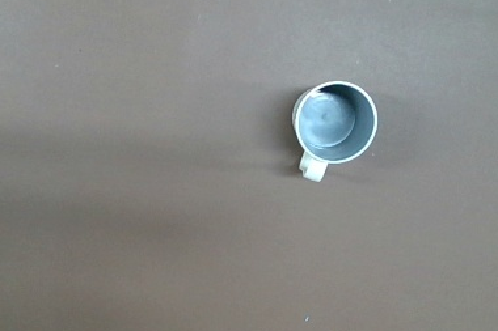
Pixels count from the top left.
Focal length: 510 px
Planning a pinch grasp on the cup: how wide is it in millimeters? Tell me briefly.
In reality, the cup is 98 mm wide.
